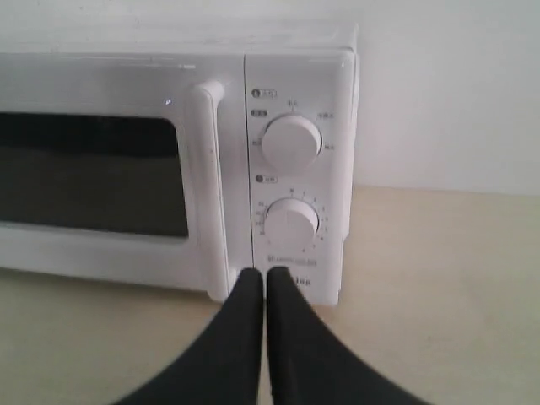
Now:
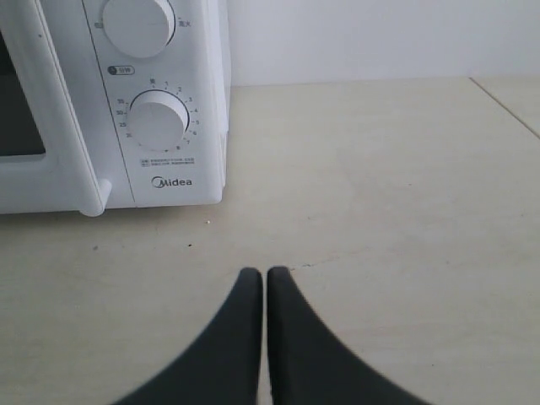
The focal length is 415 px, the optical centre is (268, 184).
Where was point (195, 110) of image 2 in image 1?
[325, 219]
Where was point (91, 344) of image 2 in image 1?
out of view
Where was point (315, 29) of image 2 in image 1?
[442, 138]
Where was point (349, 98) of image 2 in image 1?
[474, 209]
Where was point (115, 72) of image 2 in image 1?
[261, 181]
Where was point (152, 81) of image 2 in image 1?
[291, 190]
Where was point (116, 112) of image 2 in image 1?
[254, 213]
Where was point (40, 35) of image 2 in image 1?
[212, 151]
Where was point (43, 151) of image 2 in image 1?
[186, 236]
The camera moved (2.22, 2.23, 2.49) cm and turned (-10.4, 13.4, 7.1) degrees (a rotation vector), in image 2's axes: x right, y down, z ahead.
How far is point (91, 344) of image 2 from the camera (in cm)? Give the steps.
Same point in image 1: out of view, so can't triangulate
Depth ≈ 29.2 cm
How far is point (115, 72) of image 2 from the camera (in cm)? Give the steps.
Same point in image 1: (261, 181)
Lens distortion: small
Corrected for the turn = (261, 181) rotated by (10.4, -13.4, -7.1) degrees = (155, 110)
Shift in x = 155 - 115 = 40 px
Pixels from centre = 155 - 268 = -113 px
Depth = (focal length · move right - pixels from centre · move ahead) / shift = (415 · 2.22 - (-113) · 2.49) / 40 = (921.3 - (-281.37)) / 40 = 1202.67 / 40 = 30.1 cm
